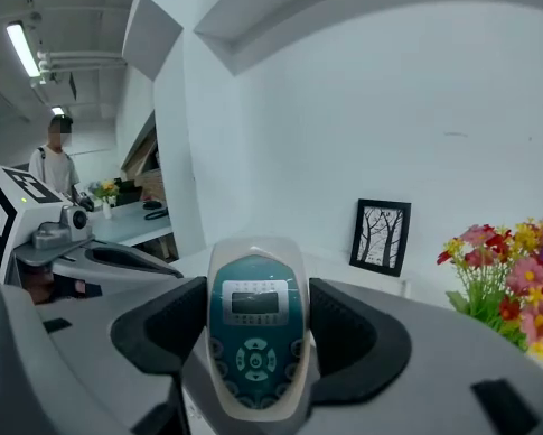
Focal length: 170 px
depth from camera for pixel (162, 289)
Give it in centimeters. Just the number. 6.7
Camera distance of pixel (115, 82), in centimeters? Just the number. 153.4
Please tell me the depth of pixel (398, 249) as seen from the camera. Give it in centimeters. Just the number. 31.8
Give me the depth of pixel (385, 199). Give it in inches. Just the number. 13.3
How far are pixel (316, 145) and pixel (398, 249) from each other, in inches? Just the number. 12.1
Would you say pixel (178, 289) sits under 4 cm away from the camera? no
